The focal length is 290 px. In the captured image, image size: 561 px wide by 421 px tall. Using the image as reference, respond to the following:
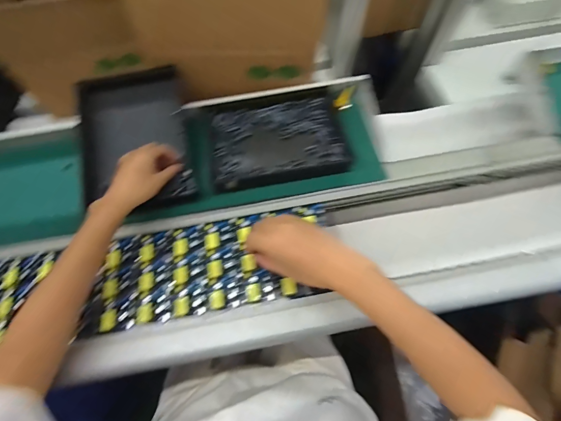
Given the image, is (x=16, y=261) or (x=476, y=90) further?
(x=476, y=90)

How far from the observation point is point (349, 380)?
527mm

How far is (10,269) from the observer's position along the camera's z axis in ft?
1.38

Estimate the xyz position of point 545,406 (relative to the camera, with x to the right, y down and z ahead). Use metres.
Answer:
(0.593, 0.439, 0.696)

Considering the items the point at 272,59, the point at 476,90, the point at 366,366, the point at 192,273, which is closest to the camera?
the point at 192,273

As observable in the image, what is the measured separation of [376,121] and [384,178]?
288 millimetres

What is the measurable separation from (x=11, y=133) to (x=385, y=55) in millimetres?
1073

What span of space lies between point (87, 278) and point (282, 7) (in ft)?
1.49

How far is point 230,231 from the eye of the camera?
44.0 cm

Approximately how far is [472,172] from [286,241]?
354 millimetres

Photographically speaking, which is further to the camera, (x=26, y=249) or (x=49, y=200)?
(x=49, y=200)

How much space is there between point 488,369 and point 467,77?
716mm

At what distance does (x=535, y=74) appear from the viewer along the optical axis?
56.6 centimetres

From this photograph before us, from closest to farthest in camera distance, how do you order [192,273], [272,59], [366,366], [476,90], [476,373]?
[476,373]
[192,273]
[272,59]
[476,90]
[366,366]

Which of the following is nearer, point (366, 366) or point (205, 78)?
point (205, 78)

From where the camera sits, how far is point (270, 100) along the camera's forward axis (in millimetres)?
526

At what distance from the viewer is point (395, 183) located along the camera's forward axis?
1.573 ft

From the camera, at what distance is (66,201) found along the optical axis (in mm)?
512

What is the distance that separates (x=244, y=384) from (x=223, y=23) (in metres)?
0.55

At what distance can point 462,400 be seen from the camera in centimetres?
29.1

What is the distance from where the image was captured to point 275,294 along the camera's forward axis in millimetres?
415

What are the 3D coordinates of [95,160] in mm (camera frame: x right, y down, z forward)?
(-289, -78, 450)

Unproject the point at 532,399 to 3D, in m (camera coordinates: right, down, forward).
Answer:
(0.589, 0.441, 0.725)
